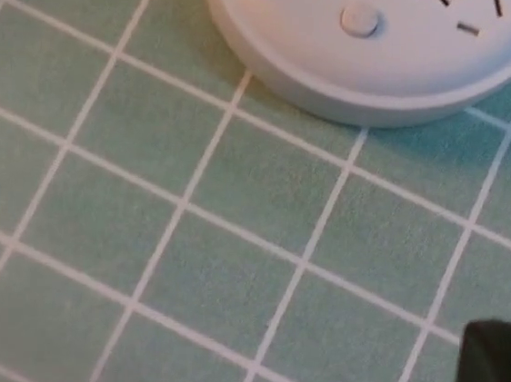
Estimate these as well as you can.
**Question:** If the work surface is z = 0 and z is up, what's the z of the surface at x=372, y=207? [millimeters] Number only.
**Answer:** 0

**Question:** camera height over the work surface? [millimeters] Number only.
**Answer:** 290

